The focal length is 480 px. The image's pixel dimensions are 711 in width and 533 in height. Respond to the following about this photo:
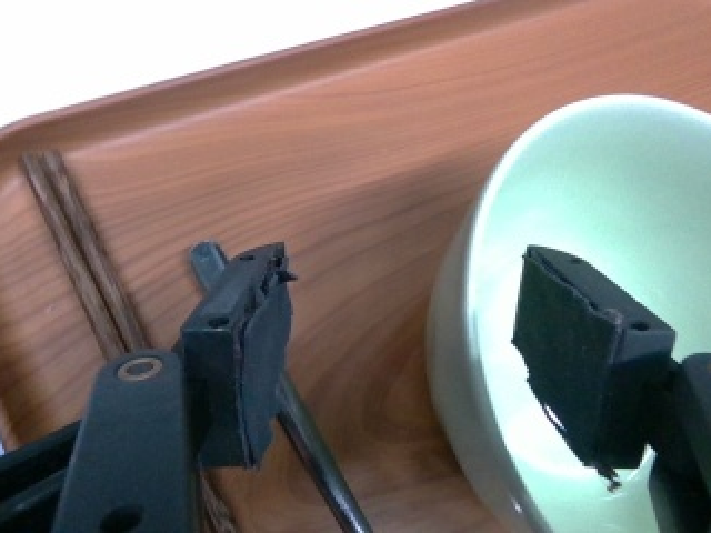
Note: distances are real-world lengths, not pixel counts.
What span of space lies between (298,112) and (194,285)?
71mm

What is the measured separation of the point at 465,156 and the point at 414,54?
0.047 meters

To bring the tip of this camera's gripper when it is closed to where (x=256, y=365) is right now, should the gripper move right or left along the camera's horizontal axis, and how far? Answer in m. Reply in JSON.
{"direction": "left", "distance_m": 0.028}

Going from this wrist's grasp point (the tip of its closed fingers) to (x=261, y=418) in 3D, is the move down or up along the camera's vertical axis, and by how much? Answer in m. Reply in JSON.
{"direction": "down", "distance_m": 0.020}

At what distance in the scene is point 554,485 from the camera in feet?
0.481

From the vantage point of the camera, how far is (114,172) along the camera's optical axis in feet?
0.474

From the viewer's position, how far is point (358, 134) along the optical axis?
17.2 centimetres

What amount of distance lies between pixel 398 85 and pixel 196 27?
2.99 inches

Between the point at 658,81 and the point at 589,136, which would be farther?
the point at 658,81

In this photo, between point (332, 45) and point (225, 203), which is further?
point (332, 45)

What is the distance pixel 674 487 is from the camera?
66 millimetres

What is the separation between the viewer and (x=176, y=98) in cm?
15.1

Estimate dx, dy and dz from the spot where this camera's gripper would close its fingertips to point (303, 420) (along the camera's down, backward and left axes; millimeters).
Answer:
(36, -21, 25)

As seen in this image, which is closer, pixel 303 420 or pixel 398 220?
pixel 303 420

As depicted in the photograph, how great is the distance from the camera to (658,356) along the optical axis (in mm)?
72

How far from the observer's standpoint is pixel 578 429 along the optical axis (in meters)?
0.081

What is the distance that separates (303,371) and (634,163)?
4.43 inches

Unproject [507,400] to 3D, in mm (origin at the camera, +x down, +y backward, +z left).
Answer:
(43, -153, -48)

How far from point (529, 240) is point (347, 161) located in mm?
68

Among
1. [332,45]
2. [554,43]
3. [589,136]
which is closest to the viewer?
[589,136]

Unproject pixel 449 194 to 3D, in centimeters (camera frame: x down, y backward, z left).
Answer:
(-2.6, -17.3, -3.4)

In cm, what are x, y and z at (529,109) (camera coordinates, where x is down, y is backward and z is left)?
(-6.4, -19.7, -7.2)

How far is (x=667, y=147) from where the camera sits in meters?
0.130

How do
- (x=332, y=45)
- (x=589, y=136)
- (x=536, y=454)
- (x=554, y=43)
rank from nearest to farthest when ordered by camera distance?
1. (x=589, y=136)
2. (x=536, y=454)
3. (x=332, y=45)
4. (x=554, y=43)

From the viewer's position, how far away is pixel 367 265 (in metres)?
0.156

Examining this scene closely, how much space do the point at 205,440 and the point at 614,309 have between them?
0.068m

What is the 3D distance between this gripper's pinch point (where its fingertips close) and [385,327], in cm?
3.9
